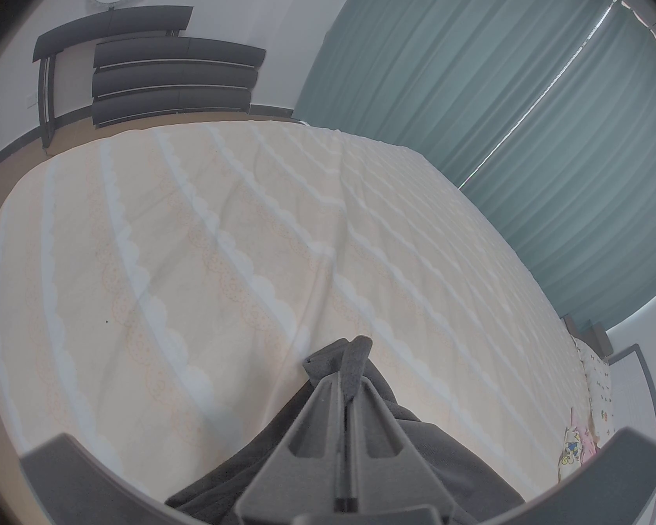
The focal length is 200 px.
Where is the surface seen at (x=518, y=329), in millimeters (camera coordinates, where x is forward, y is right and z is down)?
(323, 424, 145)

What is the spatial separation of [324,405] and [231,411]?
77 millimetres

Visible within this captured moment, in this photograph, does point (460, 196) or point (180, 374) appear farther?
point (460, 196)

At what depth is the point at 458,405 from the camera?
0.518 feet

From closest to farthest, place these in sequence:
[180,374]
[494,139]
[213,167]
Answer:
[180,374], [213,167], [494,139]

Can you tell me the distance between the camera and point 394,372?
15.7cm

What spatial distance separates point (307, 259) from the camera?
0.196 meters

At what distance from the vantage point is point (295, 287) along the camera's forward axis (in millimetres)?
172

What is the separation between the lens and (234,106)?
1.330 meters

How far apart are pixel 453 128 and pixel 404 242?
1352 millimetres

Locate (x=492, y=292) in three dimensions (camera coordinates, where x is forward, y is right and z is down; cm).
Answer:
(35.3, 35.2, 6.0)

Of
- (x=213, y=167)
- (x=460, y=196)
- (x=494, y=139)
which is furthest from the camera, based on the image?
(x=494, y=139)

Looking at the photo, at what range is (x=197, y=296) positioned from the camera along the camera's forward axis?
0.435ft

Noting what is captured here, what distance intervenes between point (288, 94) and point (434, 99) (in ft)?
4.183

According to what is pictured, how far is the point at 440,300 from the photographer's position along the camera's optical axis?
0.248 meters

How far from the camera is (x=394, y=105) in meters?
1.247

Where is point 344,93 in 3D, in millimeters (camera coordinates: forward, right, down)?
(1442, 110, -1444)

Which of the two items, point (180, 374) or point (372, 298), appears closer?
point (180, 374)

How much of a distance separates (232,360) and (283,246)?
112mm

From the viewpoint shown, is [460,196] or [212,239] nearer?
[212,239]

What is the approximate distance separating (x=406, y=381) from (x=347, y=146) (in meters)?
0.517

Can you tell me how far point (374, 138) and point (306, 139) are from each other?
1.374 m

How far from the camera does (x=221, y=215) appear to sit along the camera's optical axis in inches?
7.36
